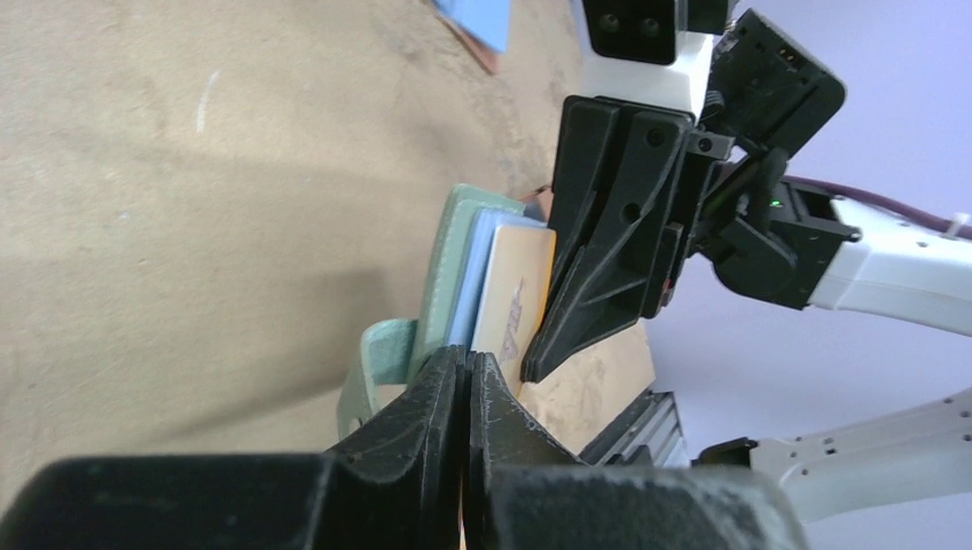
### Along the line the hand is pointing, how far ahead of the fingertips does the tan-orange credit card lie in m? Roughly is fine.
0.04 metres.

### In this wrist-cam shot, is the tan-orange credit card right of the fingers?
Yes.

